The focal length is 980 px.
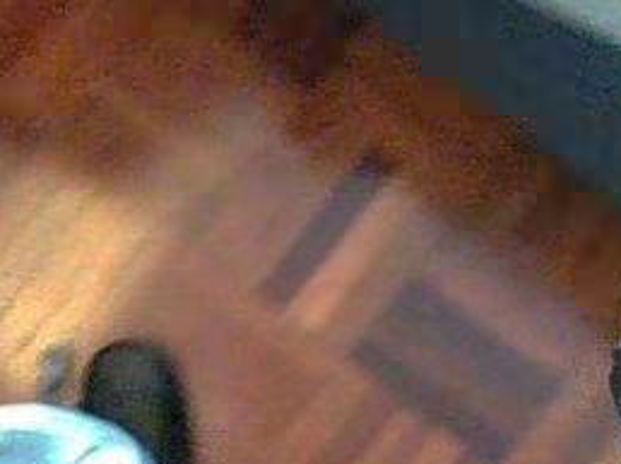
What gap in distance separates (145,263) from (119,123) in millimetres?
97

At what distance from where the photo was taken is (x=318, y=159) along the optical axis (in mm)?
665

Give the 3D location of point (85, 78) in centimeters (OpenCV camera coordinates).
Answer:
(-15.5, -10.4, 66.5)

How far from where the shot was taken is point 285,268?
0.658 metres

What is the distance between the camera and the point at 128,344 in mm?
651

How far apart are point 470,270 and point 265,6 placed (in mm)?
227

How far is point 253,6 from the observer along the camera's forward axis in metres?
0.671

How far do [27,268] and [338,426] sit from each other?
23.7 cm

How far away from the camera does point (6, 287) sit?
25.58 inches

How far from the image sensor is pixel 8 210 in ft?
2.151

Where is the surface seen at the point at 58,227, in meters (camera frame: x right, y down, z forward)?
(-0.172, -0.003, 0.654)

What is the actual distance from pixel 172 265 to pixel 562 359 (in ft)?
0.891

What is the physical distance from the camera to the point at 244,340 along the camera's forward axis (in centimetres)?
65.4

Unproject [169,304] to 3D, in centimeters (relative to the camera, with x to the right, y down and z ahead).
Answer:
(-9.7, 5.0, 65.4)

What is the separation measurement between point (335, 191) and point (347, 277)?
0.059 meters

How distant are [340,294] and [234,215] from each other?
9.0cm

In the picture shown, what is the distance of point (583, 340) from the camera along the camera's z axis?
2.172 ft

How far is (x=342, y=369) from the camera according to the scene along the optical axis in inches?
25.76
